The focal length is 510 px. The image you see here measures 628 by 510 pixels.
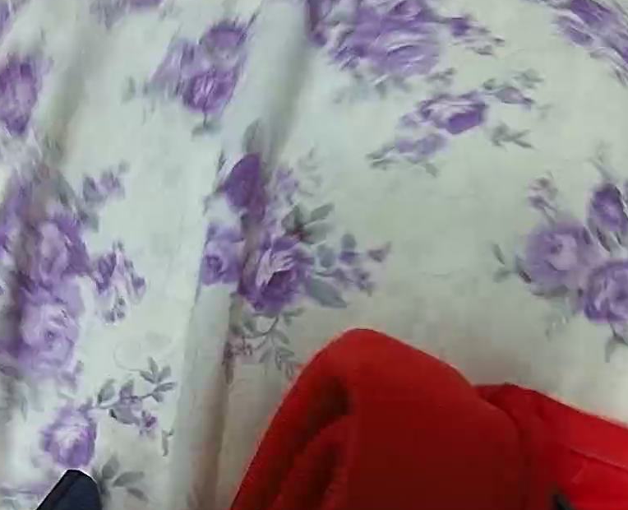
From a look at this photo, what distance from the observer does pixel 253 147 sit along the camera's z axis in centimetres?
14.0

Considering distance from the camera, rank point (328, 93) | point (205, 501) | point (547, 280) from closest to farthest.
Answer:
point (205, 501) → point (547, 280) → point (328, 93)

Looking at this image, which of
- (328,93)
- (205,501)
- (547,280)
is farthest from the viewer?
(328,93)

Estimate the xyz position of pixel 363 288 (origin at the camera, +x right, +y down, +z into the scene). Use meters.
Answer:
(0.013, 0.008, 0.129)

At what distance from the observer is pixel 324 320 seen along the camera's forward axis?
0.12m

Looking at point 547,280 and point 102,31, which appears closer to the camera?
point 547,280

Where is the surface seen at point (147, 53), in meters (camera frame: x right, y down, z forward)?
(-0.058, -0.073, 0.163)

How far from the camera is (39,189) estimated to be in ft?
0.46

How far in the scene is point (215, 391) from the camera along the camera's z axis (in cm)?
11.8

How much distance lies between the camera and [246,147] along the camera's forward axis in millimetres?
139

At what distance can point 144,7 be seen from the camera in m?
0.17

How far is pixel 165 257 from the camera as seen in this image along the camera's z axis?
0.13 metres

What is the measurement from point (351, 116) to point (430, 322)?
0.217 ft

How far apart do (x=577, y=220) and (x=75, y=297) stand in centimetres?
14.5

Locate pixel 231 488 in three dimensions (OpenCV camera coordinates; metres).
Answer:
(-0.020, 0.054, 0.109)

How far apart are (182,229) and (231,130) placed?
0.107 feet

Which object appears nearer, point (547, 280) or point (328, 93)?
point (547, 280)

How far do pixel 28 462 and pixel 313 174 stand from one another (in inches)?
4.43

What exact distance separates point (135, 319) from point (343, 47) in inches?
4.29

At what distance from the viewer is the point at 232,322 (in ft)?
0.41

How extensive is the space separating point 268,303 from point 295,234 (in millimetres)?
20

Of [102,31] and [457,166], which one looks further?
[102,31]

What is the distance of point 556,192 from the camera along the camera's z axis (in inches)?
5.41
